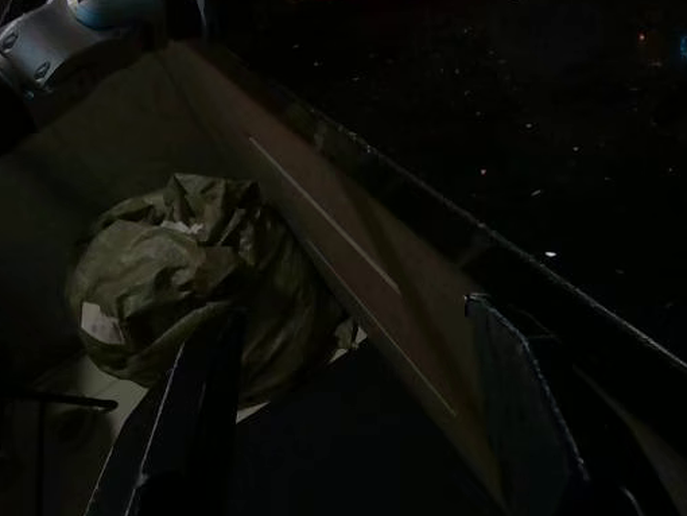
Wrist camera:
closest to lens, the spot at pixel x=511, y=399 or the spot at pixel x=232, y=187	The spot at pixel x=511, y=399
Euclidean distance the spot at pixel x=484, y=342 to the spot at pixel x=395, y=73	18 centimeters
distance between the spot at pixel x=232, y=187 and the spot at pixel x=189, y=368	95 centimeters
line length the spot at pixel x=511, y=399 to the spot at pixel x=342, y=120	17 centimeters
